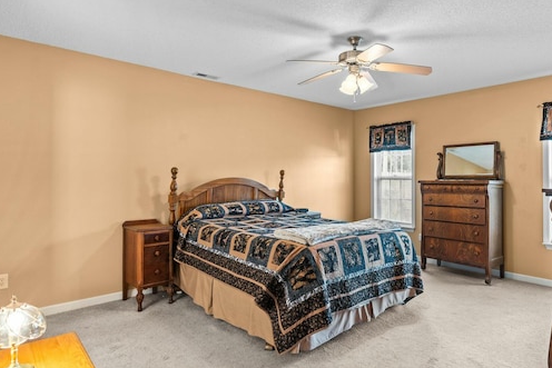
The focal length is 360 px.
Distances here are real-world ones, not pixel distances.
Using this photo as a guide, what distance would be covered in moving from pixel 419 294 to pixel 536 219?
2009 millimetres

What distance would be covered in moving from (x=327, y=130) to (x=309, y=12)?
3.40 meters

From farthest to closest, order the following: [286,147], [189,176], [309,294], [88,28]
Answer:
[286,147] > [189,176] > [88,28] > [309,294]

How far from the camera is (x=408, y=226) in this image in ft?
18.0

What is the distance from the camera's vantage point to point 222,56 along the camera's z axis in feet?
12.0

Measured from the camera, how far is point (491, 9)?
2.45 metres

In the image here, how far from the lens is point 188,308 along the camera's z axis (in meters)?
3.56

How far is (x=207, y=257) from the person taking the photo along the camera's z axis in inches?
133

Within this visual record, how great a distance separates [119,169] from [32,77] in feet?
3.64

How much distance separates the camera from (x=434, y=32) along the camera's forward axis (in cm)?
288

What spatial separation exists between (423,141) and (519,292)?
7.93 feet

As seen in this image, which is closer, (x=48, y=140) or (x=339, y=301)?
(x=339, y=301)

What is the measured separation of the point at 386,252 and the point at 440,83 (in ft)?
8.44

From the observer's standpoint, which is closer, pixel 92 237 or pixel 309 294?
pixel 309 294

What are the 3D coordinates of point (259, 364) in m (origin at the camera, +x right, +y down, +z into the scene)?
(-0.10, 1.23, 2.46)

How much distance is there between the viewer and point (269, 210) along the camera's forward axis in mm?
4534

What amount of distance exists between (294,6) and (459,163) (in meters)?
3.44

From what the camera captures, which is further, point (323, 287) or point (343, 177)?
point (343, 177)

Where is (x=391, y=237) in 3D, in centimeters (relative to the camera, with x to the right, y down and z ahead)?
(108, 50, 323)

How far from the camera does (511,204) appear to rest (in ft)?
14.0

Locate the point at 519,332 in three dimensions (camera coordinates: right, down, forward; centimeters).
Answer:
(199, 122, 277)

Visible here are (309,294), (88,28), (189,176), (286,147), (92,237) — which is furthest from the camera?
(286,147)

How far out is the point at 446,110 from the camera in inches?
194
